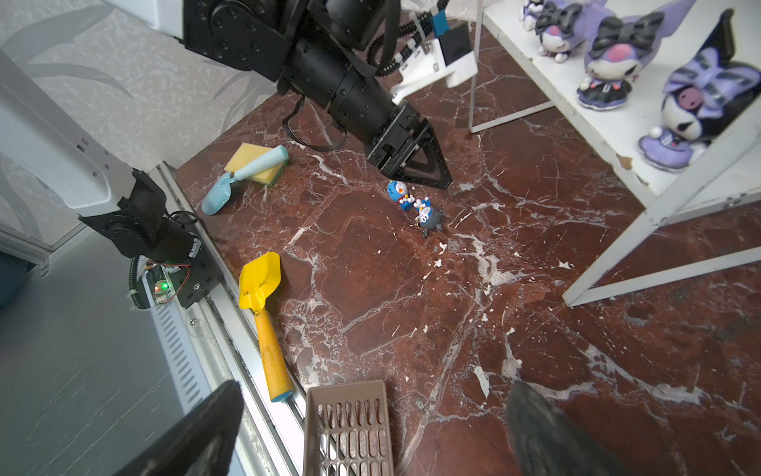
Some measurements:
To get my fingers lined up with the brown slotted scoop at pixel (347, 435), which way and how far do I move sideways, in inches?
0.9 inches to the left
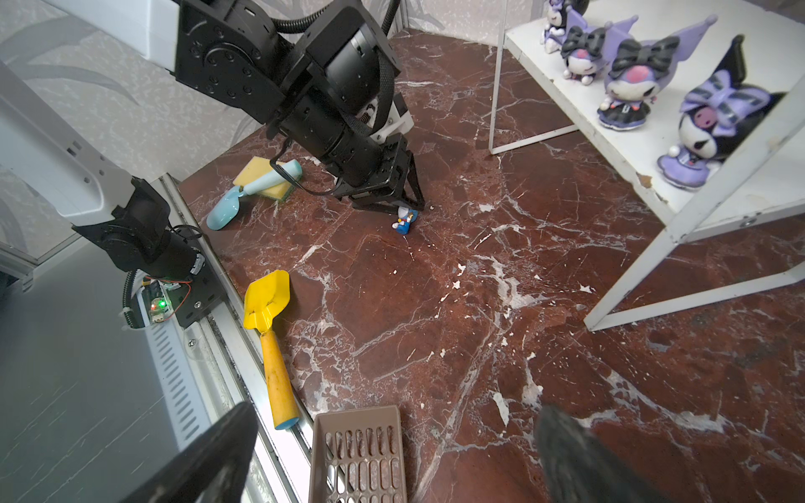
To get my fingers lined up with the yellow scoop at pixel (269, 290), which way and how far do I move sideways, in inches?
6.4 inches to the left
